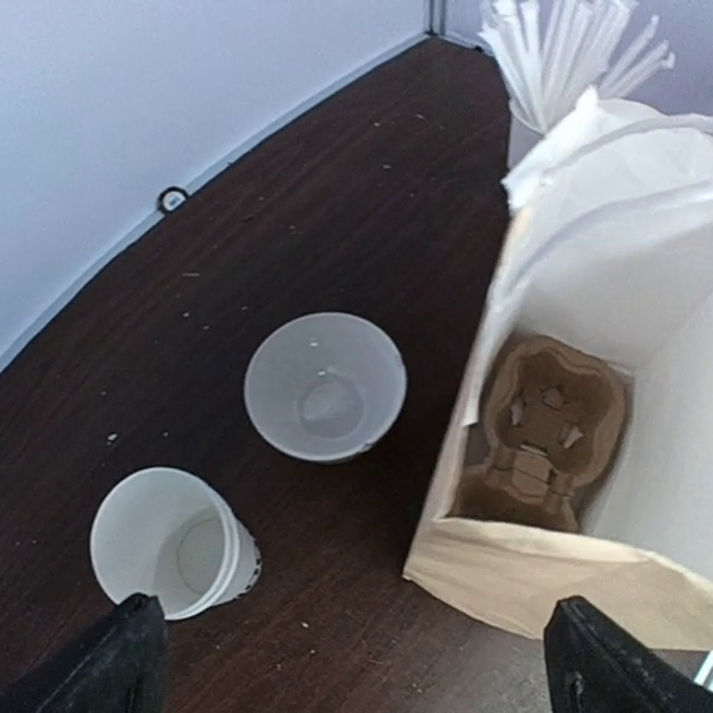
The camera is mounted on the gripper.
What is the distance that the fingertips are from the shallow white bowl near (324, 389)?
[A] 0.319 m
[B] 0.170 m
[A] 0.319 m
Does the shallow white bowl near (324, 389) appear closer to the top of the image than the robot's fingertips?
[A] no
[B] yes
[B] yes
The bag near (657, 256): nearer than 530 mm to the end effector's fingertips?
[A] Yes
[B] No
[A] Yes
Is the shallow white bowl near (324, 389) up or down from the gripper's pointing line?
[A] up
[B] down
[B] down
